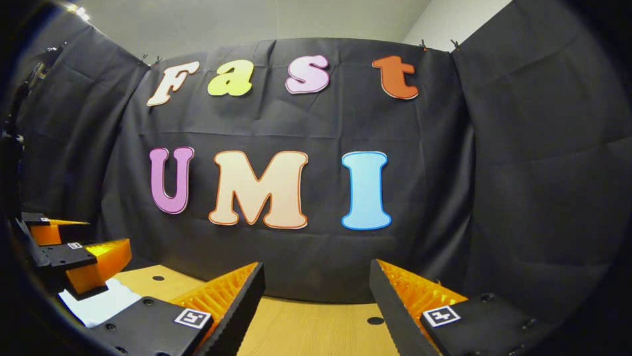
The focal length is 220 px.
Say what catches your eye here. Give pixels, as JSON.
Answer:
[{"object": "wooden table", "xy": [306, 350]}]

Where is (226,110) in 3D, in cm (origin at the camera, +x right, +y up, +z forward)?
(-39.0, 32.5, 83.1)

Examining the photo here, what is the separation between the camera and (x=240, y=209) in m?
0.742

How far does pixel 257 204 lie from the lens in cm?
74.4

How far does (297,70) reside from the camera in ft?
2.837

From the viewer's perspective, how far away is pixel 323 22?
1.754 m

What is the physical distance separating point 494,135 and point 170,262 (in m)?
1.473

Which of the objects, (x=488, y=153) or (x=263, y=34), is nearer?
(x=488, y=153)

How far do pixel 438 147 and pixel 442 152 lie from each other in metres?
0.029

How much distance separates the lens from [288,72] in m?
0.865

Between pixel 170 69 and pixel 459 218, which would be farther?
pixel 170 69

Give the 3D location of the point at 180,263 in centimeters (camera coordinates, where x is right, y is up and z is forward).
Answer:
(-57.8, -42.3, 72.0)

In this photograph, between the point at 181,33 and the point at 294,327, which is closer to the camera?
the point at 294,327

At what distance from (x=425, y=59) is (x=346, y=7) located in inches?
56.91

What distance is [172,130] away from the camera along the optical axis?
2.657ft

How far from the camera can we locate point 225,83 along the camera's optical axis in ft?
2.839

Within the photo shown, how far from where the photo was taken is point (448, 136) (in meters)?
0.737

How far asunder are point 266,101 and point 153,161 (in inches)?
23.73
